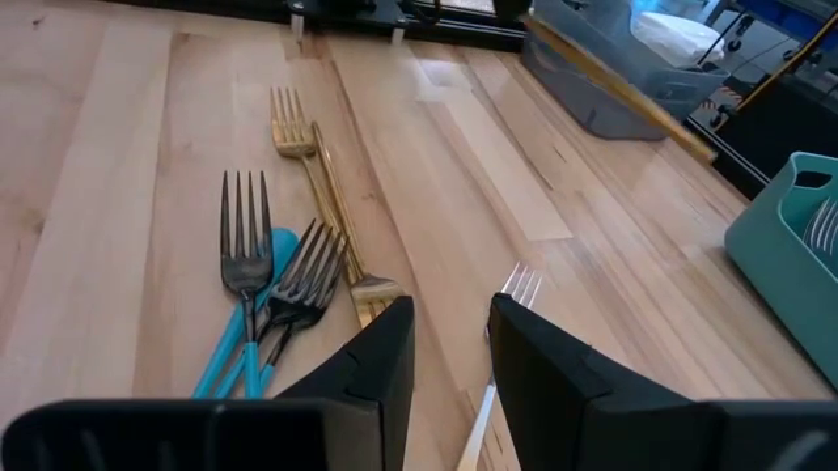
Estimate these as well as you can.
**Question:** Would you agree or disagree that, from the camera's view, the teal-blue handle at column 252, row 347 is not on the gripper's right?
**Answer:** agree

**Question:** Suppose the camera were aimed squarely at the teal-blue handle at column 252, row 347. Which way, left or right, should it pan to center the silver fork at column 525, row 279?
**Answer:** right

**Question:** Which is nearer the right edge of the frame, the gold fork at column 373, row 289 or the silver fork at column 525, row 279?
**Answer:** the silver fork

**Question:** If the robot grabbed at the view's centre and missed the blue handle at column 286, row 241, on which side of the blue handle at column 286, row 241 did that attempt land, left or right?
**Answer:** right

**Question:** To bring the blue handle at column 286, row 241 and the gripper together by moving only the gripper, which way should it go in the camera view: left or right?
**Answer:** left

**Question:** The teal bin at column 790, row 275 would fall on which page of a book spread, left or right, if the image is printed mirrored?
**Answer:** left

